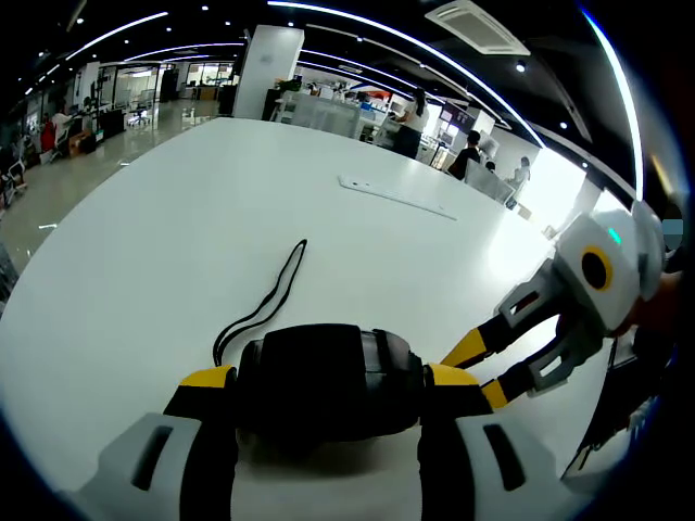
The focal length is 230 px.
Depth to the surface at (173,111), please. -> 3.40 metres
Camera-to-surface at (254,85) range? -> 3.60 metres
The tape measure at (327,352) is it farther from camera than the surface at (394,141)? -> nope
